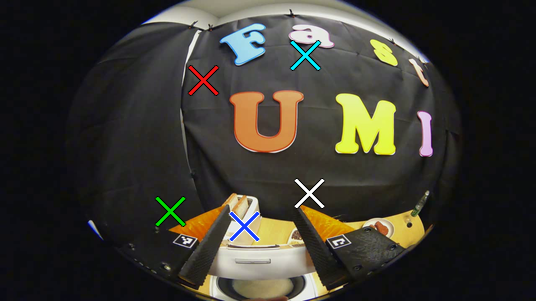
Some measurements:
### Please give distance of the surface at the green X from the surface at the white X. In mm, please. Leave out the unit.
687

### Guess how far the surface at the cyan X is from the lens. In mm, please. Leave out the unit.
405

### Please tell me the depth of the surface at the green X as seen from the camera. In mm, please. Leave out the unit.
477

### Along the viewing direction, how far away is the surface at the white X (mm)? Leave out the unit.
539

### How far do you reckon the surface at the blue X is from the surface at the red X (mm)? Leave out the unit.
685

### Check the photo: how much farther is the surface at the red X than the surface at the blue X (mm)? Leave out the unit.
162

